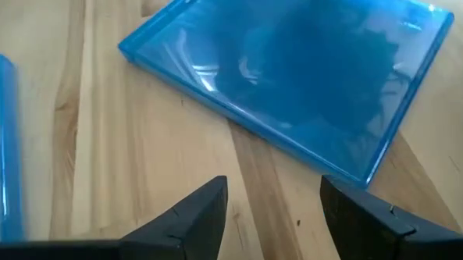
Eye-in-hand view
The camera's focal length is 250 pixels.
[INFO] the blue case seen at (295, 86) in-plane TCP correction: 14 mm to the right and 34 mm up.
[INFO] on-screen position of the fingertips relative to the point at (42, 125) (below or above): Below.
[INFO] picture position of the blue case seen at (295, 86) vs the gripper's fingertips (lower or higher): Higher.
